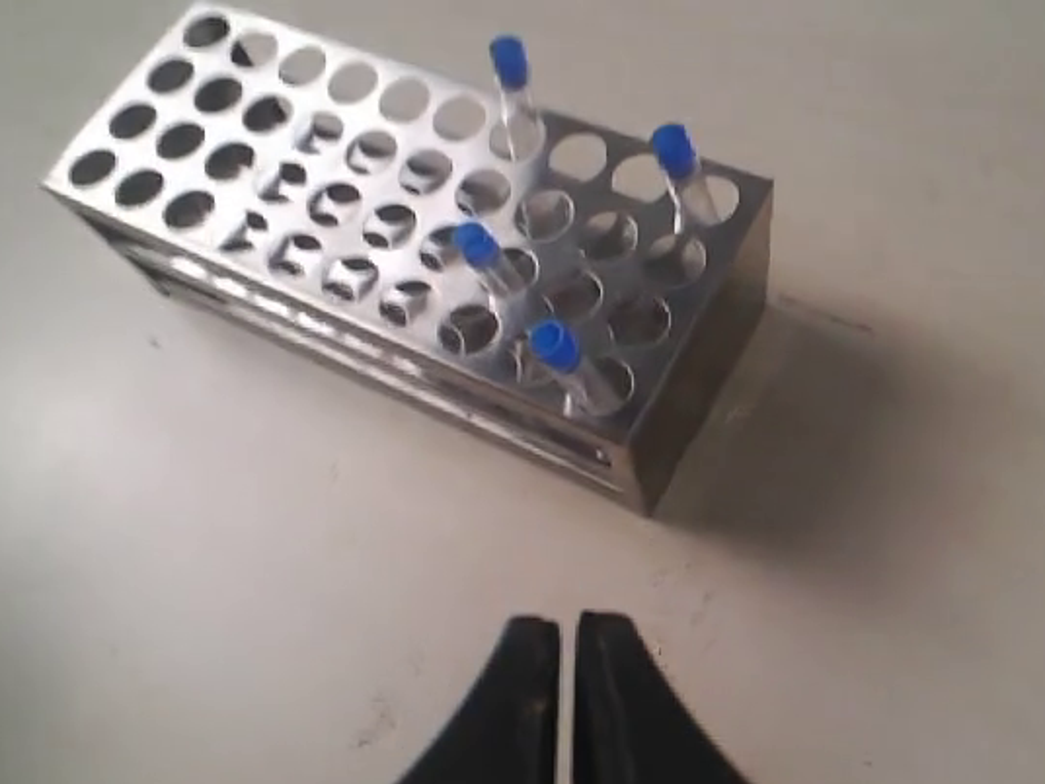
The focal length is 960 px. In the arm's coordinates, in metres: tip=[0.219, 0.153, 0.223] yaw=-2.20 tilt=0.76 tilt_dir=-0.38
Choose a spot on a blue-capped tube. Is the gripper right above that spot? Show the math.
Blue-capped tube: at (550, 342)
Where the gripper would land: (707, 766)
Offset right in the picture ~ -0.035 m
Offset up in the picture ~ 0.117 m
Picture right, in the arm's axes = (cos(yaw), sin(yaw)) = (cos(-2.20), sin(-2.20)) = (-0.589, -0.808)
Picture up, in the arm's axes = (-sin(yaw), cos(yaw)) = (0.808, -0.589)
Move = offset right * picture right + offset up * picture up = -0.035 * (-0.589, -0.808) + 0.117 * (0.808, -0.589) = (0.115, -0.041) m
Goal = tip + move = (0.219, 0.153) + (0.115, -0.041) = (0.334, 0.112) m
Length of the move = sqrt(0.115**2 + (-0.041)**2) = 0.122 m
Lined up (within 0.02 m)? 0.122 >= 0.02, so no
